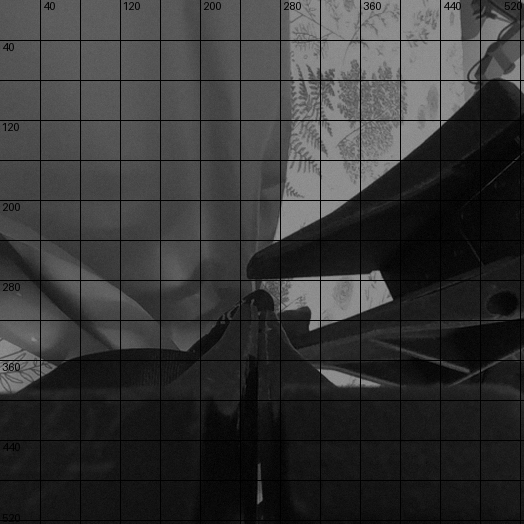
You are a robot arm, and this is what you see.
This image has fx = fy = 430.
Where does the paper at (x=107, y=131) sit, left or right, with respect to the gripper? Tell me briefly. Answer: Hmm, left.
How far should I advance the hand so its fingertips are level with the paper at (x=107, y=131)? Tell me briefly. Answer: 7.6 centimetres along the approach axis.
